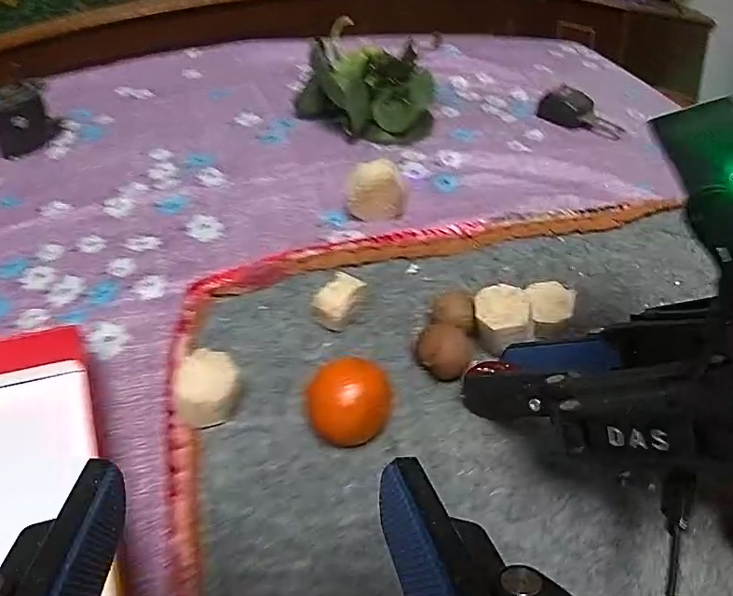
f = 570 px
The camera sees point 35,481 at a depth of 20cm.
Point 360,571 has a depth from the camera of 19cm.
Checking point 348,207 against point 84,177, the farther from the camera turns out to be point 84,177.
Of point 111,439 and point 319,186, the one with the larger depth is point 319,186.
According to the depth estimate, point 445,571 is 8cm from the camera.
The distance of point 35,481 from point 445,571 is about 20cm.
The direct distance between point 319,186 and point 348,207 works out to 5cm.
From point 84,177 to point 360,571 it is 38cm.
